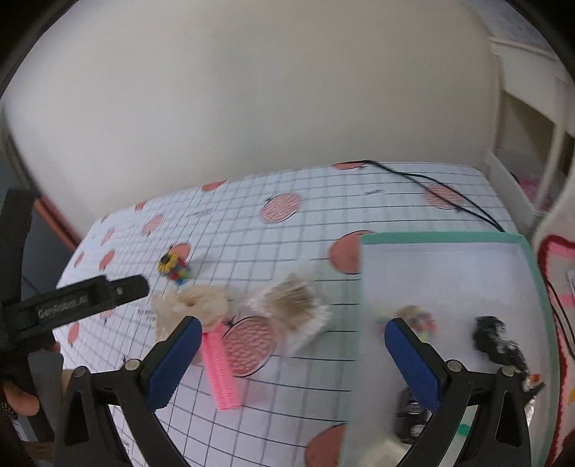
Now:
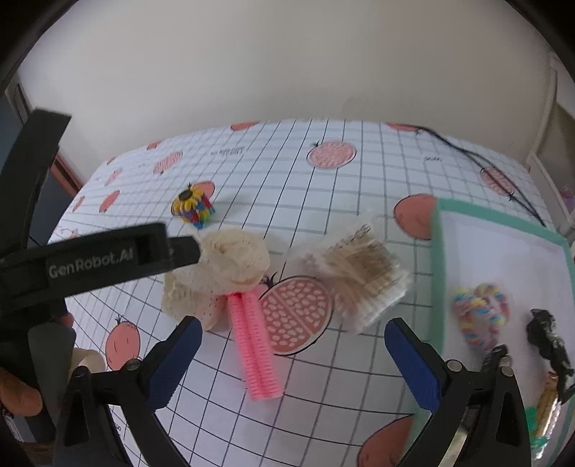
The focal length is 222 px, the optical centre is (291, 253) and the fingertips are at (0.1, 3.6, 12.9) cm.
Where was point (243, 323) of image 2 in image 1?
[209, 354]
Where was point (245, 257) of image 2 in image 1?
[207, 307]
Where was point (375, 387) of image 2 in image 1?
[312, 399]
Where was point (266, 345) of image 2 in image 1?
[226, 370]
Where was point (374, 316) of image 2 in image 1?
[298, 344]
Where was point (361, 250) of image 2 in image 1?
[287, 294]
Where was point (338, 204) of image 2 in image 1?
[283, 254]
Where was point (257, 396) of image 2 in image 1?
[222, 407]
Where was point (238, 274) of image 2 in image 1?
[202, 319]
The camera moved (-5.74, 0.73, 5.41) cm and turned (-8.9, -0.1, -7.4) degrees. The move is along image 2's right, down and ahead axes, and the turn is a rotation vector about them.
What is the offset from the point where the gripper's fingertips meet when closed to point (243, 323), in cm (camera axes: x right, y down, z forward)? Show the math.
In image 1: (209, 354)
Lens distortion: too large to triangulate
Depth ≈ 15.3 cm
Right of the camera ≈ -3.5 cm
Down from the camera ≈ 5.1 cm
From the fingertips = (right, down, depth) - fingertips = (-3.5, 5.1, 15.3) - (0.1, 3.6, 12.9) = (-3.6, 1.5, 2.4) cm
Between the fingers? no
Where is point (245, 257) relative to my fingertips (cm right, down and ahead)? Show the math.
In image 1: (207, 307)
Lens distortion: too large to triangulate
Depth ≈ 16.7 cm
Right of the camera = (x - centre x) * depth / focal length = (245 - 291) * 16.7 / 222 = -3.5 cm
Down from the camera = (y - centre y) * depth / focal length = (257 - 253) * 16.7 / 222 = 0.3 cm
From the fingertips = (right, down, depth) - fingertips = (-3.5, 0.3, 16.7) - (0.1, 3.6, 12.9) = (-3.6, -3.3, 3.8) cm
Between the fingers? no
